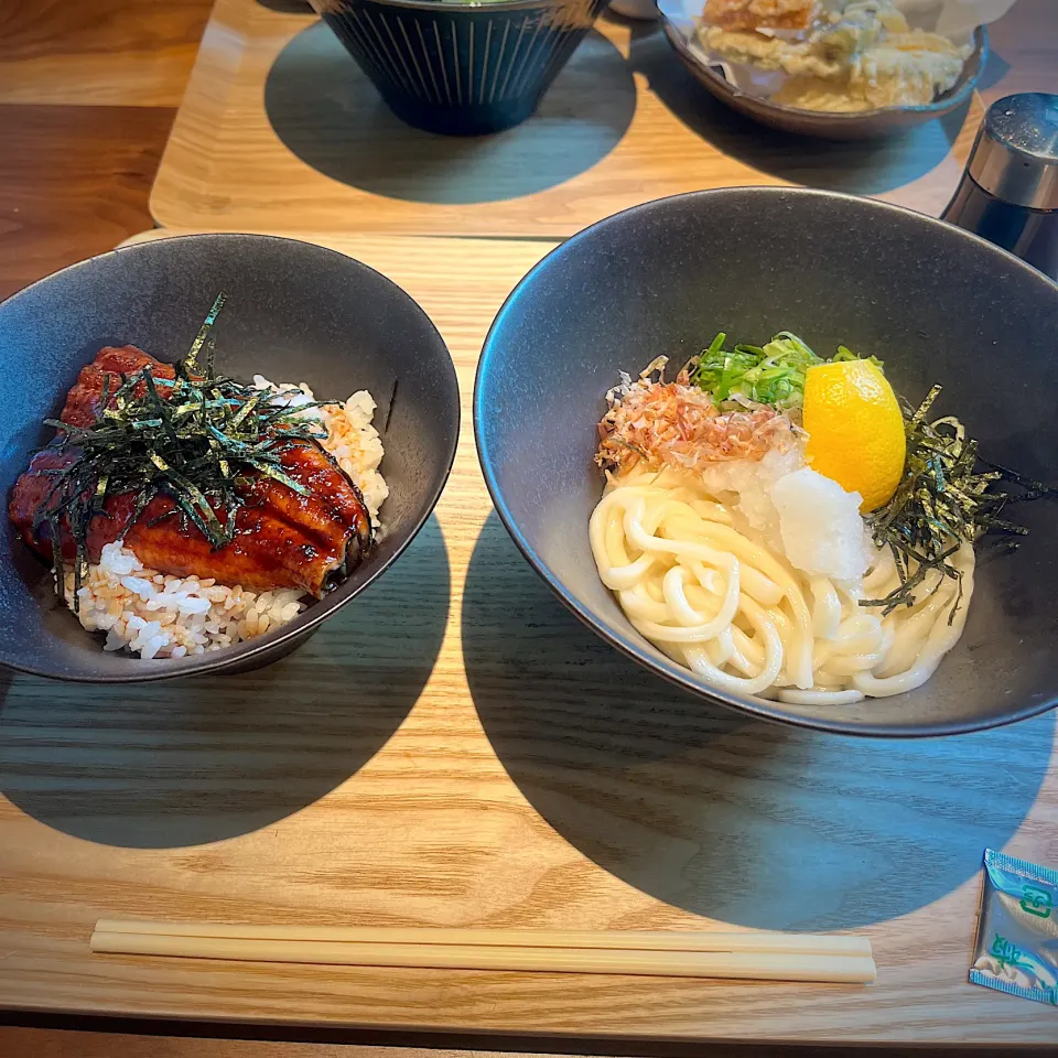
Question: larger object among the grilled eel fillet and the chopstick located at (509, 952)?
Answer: the chopstick

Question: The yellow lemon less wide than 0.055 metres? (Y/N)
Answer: Y

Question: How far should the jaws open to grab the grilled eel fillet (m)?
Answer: 0.065 metres

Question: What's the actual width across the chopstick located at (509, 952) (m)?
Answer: 0.011 metres

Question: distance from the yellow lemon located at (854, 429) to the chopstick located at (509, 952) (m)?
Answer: 0.192 metres

